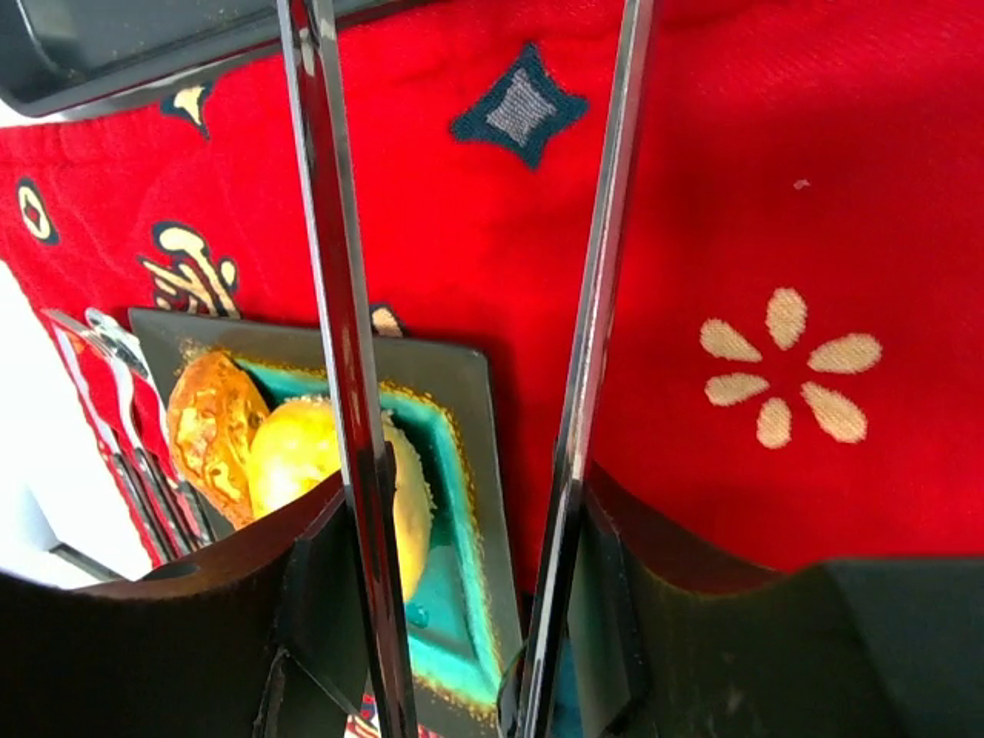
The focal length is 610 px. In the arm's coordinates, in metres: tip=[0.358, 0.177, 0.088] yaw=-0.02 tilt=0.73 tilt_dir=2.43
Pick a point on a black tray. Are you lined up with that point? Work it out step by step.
Black tray: pixel (69, 53)
Going straight down, the gripper lands at: (559, 386)
Gap right in the image ≈ -0.252 m
Gap up in the image ≈ 0.100 m
Image right, in the arm's axes = (cos(yaw), sin(yaw)) = (cos(-0.02), sin(-0.02)) = (1.000, -0.020)
Image up, in the arm's axes = (-sin(yaw), cos(yaw)) = (0.020, 1.000)
Move = gap right × image right + gap up × image up = -0.252 × (1.000, -0.020) + 0.100 × (0.020, 1.000) = (-0.250, 0.105) m
Target = tip + move = (0.358, 0.177) + (-0.250, 0.105) = (0.108, 0.282) m
Length of the move = √((-0.250)² + 0.105²) = 0.271 m
Lined up (within 0.02 m)? 0.271 ≥ 0.02, so no
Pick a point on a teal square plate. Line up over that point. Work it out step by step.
Teal square plate: pixel (463, 615)
Going straight down, the gripper lands at: (559, 386)
Gap right in the image ≈ -0.046 m
Gap up in the image ≈ -0.123 m
Image right, in the arm's axes = (cos(yaw), sin(yaw)) = (cos(-0.02), sin(-0.02)) = (1.000, -0.020)
Image up, in the arm's axes = (-sin(yaw), cos(yaw)) = (0.020, 1.000)
Move = gap right × image right + gap up × image up = -0.046 × (1.000, -0.020) + (-0.123) × (0.020, 1.000) = (-0.048, -0.122) m
Target = tip + move = (0.358, 0.177) + (-0.048, -0.122) = (0.310, 0.055) m
Length of the move = √((-0.048)² + (-0.122)²) = 0.131 m
Lined up before the move (within 0.02 m)? 0.131 ≥ 0.02, so no
